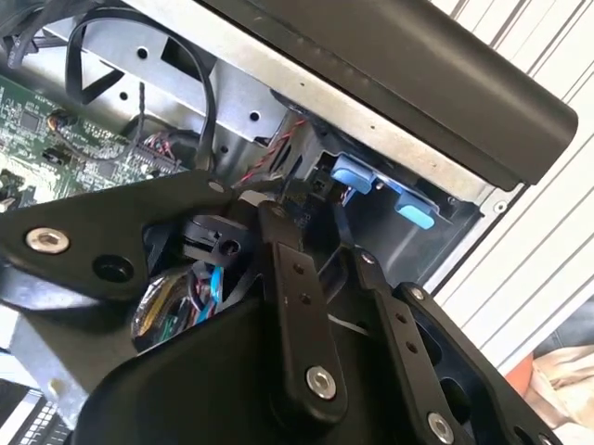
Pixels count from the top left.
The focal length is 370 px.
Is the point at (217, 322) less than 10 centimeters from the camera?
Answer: yes
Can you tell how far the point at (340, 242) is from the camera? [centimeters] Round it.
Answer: Maybe 13 centimeters.
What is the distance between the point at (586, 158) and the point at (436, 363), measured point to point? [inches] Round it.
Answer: Estimated: 12 inches.
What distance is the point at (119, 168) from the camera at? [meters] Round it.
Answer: Its depth is about 0.28 meters.
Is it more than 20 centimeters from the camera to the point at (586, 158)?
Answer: yes
